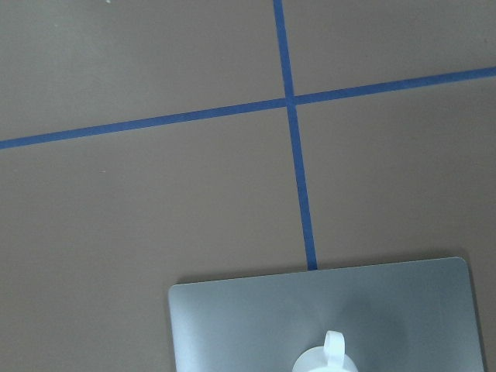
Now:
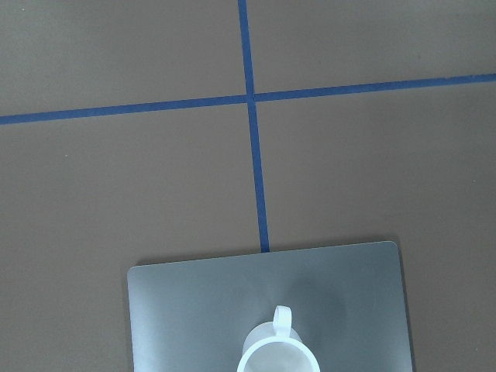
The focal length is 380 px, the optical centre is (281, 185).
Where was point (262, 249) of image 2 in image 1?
[309, 267]
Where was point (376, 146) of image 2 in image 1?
[436, 147]
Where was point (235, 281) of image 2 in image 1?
[281, 302]
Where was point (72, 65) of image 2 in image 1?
[106, 78]
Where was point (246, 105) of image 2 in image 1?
[285, 109]
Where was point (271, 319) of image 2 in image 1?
[322, 344]
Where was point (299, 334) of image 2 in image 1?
[354, 361]
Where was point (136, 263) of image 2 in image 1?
[177, 281]
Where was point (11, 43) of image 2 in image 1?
[47, 61]
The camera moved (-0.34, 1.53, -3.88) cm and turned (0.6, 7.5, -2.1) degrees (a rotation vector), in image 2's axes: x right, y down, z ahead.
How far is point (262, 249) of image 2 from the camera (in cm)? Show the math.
Match in image 1: (309, 267)
Lens distortion: small
Corrected for the turn = (309, 267) rotated by (-0.6, -7.5, 2.1) degrees = (256, 271)
Shift in y = 271 - 249 = 22 px
Pixels from centre = 271 - 185 = 86 px
Depth = (focal length * move down - pixels from centre * move ahead) / shift = (380 * 1.53 - 86 * (-3.88)) / 22 = (581.4 - (-333.68)) / 22 = 915.08 / 22 = 41.6 cm
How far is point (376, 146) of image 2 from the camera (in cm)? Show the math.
Match in image 1: (436, 147)
Lens distortion: small
Corrected for the turn = (436, 147) rotated by (-0.6, -7.5, 2.1) degrees = (382, 157)
Shift in y = 157 - 146 = 11 px
Pixels from centre = 157 - 185 = -28 px
Depth = (focal length * move down - pixels from centre * move ahead) / shift = (380 * 1.53 - (-28) * (-3.88)) / 11 = (581.4 - 108.64) / 11 = 472.76 / 11 = 43.0 cm
